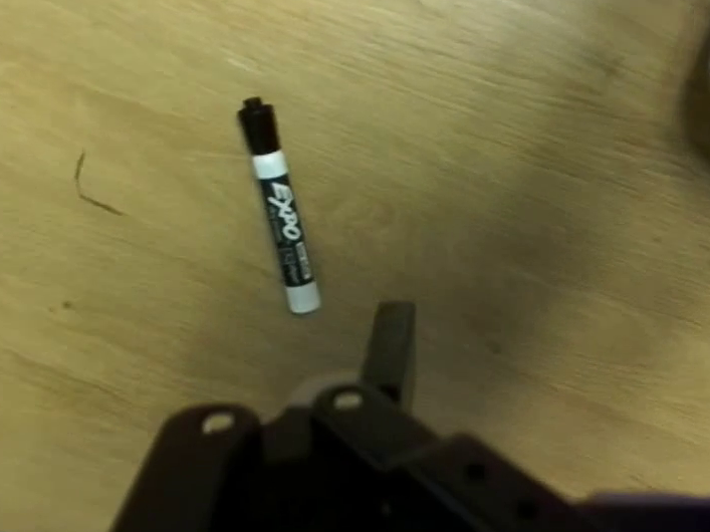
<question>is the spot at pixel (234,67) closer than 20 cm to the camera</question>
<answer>no</answer>
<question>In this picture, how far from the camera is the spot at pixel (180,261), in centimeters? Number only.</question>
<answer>44.5</answer>
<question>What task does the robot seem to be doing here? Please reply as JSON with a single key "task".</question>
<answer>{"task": "reaching for a marker, perhaps to pick it up"}</answer>
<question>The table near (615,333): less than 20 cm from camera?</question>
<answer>no</answer>
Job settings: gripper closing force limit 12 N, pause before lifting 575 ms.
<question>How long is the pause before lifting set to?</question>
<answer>575 ms</answer>
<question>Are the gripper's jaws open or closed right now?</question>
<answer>Hard to tell from this view</answer>
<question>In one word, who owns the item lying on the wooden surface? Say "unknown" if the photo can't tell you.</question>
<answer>Unknown</answer>
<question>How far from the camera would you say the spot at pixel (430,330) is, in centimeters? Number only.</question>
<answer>44.3</answer>
